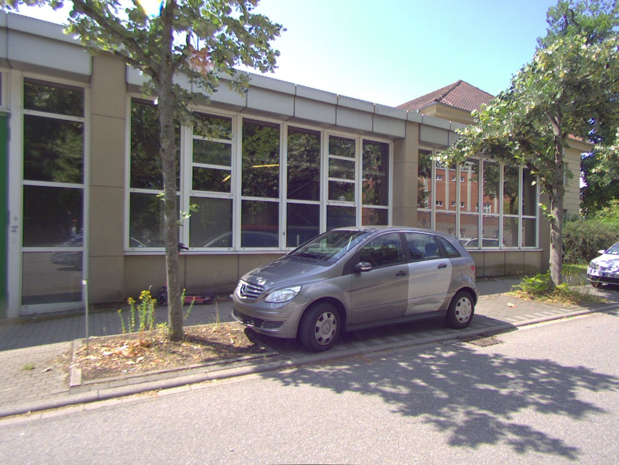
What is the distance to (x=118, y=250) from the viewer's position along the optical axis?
720 cm

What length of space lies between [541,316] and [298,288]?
5.24 meters

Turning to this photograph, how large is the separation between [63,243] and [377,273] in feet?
21.0

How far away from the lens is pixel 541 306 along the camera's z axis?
7961mm

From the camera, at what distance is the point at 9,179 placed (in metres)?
6.73

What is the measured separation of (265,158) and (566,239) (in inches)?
627

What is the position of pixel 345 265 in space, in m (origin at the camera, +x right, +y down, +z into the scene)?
(0.50, 0.43, 5.21)

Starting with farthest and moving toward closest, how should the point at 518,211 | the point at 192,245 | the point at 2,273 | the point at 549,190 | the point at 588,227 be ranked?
the point at 588,227 → the point at 518,211 → the point at 549,190 → the point at 192,245 → the point at 2,273

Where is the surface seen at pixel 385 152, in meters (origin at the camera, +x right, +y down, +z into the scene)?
(2.26, -2.27, 11.28)

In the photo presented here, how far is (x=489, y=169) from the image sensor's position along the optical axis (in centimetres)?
1700

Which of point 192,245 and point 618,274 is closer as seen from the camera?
point 192,245

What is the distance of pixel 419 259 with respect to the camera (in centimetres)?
580

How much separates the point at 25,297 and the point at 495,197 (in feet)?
45.7

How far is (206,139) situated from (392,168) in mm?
6714

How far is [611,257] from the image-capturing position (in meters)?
11.1

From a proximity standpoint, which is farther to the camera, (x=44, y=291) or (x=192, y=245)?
(x=192, y=245)

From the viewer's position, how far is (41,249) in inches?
278

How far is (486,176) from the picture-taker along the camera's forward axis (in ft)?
56.1

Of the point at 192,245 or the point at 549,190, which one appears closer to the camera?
the point at 192,245

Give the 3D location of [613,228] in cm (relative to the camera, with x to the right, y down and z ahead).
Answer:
(1711, -23, 2121)

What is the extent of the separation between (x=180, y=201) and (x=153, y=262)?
1349mm

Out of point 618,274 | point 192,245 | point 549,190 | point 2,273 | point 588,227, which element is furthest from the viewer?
point 588,227

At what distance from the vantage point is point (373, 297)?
207 inches
